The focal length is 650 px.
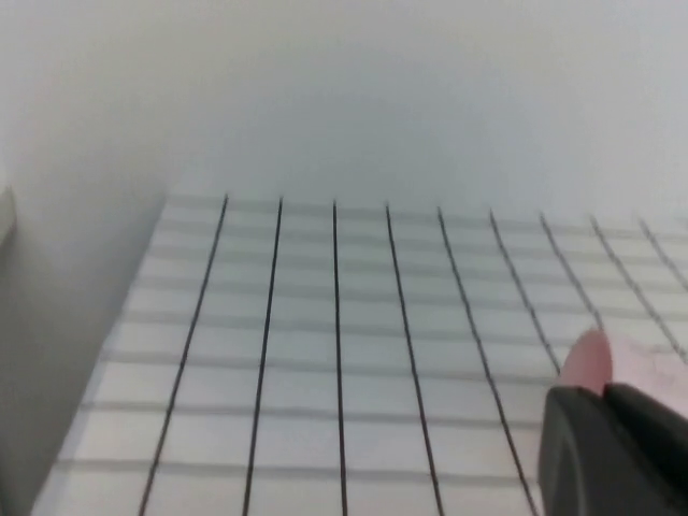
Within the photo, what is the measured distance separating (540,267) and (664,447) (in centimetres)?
51.1

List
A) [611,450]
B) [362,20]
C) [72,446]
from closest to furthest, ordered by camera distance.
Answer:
[611,450] < [72,446] < [362,20]

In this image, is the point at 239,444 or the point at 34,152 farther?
the point at 34,152

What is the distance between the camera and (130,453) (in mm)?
370

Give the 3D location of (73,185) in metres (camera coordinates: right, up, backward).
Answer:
(-0.233, 0.071, -0.572)

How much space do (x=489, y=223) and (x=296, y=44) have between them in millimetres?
247

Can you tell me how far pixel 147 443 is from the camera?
0.376m

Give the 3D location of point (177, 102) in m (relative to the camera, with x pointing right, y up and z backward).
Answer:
(-0.134, 0.136, -0.539)

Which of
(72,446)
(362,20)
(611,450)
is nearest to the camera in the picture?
(611,450)

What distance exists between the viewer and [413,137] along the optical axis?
22.13 inches

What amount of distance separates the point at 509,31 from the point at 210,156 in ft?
0.878

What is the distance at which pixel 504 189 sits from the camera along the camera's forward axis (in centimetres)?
59.0

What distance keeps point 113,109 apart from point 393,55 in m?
0.235

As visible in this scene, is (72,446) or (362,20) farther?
(362,20)

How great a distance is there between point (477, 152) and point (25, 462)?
1.884 feet

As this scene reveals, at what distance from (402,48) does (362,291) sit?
0.200 m

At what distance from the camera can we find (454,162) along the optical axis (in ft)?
1.889

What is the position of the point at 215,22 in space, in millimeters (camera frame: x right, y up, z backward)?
(-97, 192, -513)

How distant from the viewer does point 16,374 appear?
65.8 cm

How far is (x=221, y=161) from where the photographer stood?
566 millimetres

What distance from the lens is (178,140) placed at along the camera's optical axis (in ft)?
1.821

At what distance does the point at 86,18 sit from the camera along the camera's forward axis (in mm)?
508

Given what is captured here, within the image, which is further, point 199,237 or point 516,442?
point 199,237
